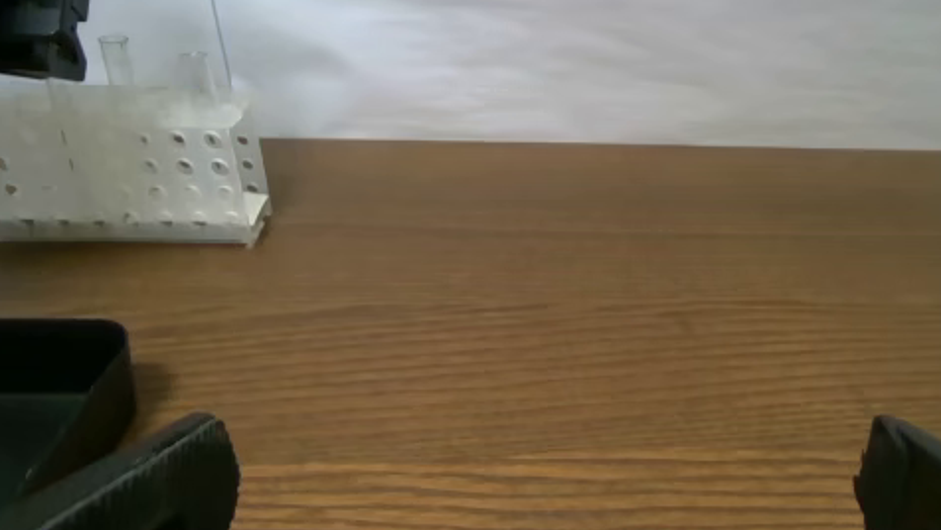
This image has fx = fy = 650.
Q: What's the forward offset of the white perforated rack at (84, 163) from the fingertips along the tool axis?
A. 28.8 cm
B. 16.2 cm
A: A
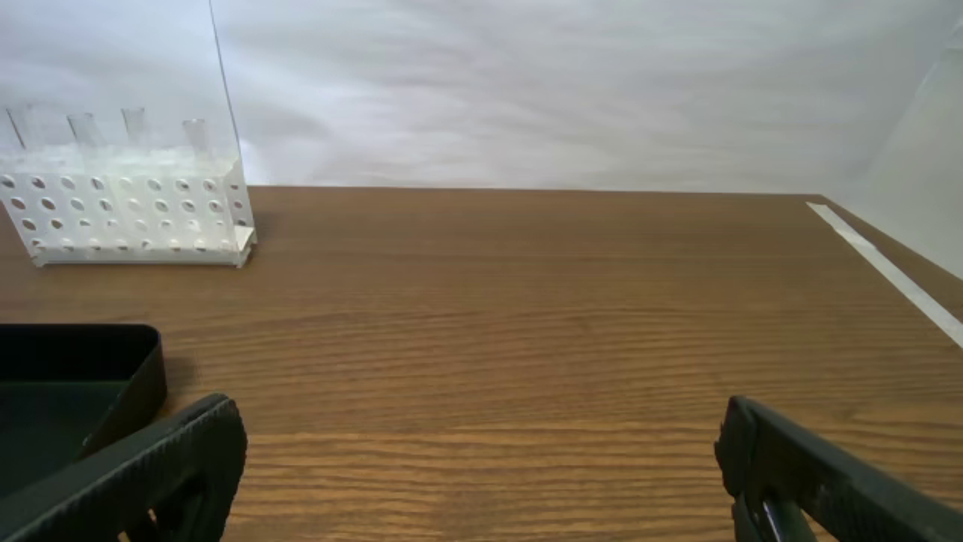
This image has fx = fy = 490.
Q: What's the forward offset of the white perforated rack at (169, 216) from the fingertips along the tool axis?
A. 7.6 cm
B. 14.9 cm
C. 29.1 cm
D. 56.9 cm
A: C
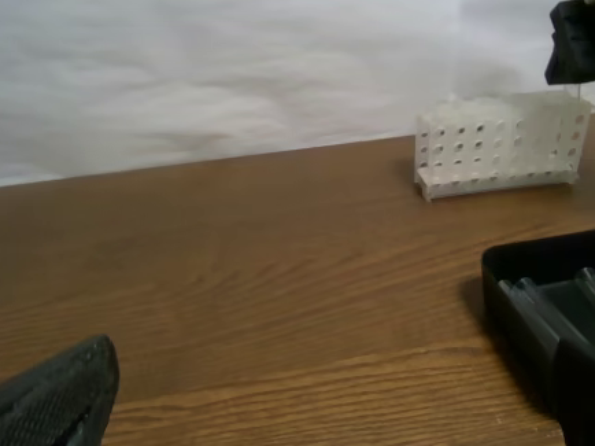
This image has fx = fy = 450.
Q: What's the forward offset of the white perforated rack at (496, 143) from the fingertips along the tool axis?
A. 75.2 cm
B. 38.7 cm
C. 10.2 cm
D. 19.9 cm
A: B
